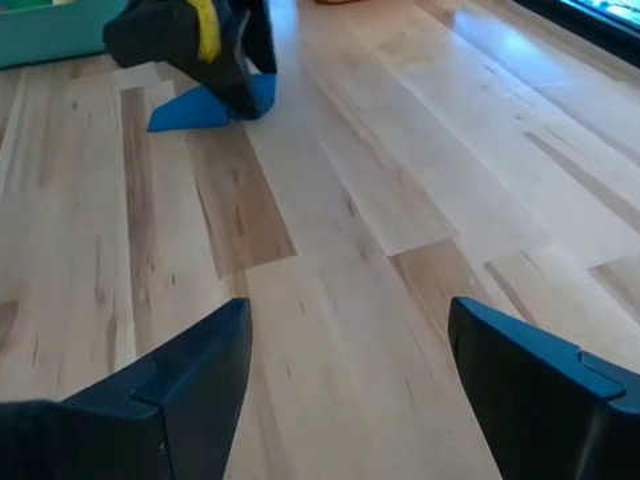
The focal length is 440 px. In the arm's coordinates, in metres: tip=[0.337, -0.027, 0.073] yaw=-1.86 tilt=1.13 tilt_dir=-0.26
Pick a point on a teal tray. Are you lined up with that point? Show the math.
Teal tray: at (35, 34)
Going straight down, the gripper lands at: (354, 437)
Error right in the image ≈ -0.265 m
Error up in the image ≈ 0.339 m
Image right, in the arm's axes = (cos(yaw), sin(yaw)) = (cos(-1.86), sin(-1.86)) = (-0.285, -0.958)
Image up, in the arm's axes = (-sin(yaw), cos(yaw)) = (0.958, -0.285)
Move = error right × image right + error up × image up = -0.265 × (-0.285, -0.958) + 0.339 × (0.958, -0.285) = (0.400, 0.157) m
Goal = tip + move = (0.337, -0.027) + (0.400, 0.157) = (0.737, 0.130) m
Length of the move = √(0.400² + 0.157²) = 0.430 m
Lined up (within 0.02 m)? 0.430 ≥ 0.02, so no
